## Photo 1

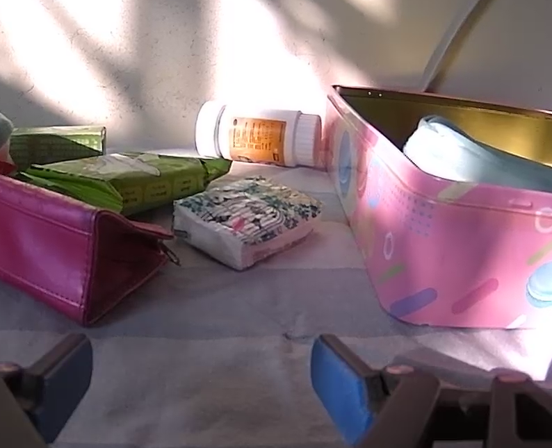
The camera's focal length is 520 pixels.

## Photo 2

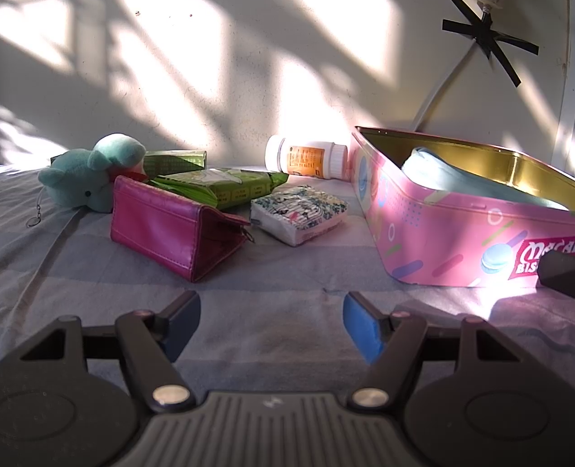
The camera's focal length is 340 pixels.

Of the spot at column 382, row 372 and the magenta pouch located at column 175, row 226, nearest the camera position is the spot at column 382, row 372.
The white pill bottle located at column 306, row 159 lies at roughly 429mm from the camera.
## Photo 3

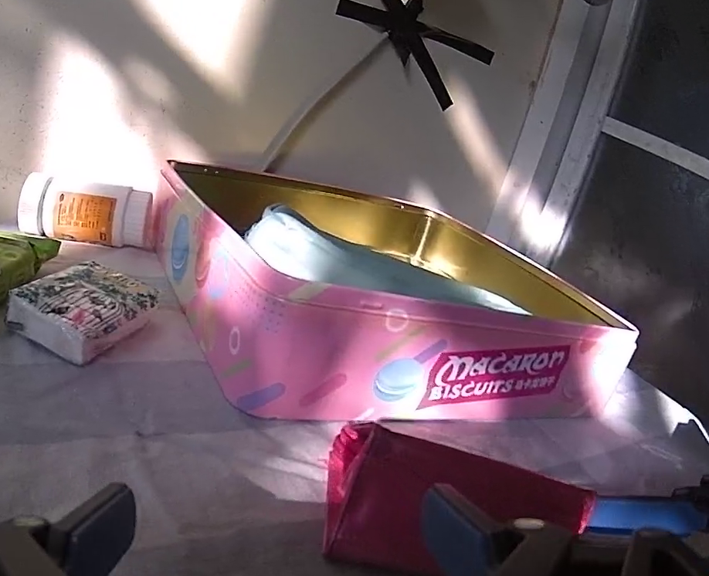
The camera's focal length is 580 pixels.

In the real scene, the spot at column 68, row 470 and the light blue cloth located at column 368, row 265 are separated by 209mm, point to point.
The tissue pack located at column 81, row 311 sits 262mm from the camera.
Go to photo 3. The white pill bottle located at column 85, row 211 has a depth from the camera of 406mm.
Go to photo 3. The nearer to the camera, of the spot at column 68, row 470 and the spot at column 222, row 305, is the spot at column 68, row 470.
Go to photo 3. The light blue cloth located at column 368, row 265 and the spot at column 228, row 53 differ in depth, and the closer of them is the light blue cloth located at column 368, row 265.
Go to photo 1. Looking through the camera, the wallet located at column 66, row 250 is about 208mm away.
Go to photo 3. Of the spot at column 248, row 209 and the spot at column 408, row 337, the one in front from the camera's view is the spot at column 408, row 337.
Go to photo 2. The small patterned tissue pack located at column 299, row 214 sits 274mm from the camera.
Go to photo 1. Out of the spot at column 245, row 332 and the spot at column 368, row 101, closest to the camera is the spot at column 245, row 332.
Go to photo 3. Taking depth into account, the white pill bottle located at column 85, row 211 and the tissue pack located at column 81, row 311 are 176mm apart.
